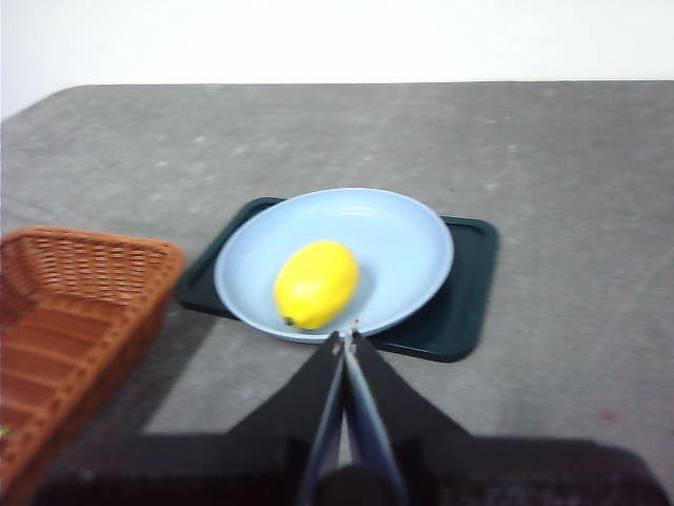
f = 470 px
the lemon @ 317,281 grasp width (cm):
7
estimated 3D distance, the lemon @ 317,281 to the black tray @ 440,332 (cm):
10
